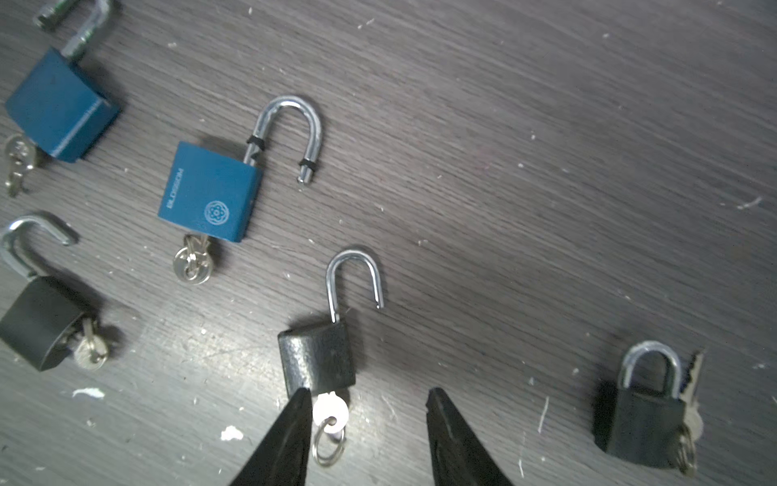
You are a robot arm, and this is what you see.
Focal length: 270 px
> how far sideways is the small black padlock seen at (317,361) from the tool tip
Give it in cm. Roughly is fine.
2 centimetres to the left
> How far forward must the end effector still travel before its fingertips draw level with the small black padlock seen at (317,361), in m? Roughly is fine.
0.03 metres
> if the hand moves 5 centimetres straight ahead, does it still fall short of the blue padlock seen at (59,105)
yes
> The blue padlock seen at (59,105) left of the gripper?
yes
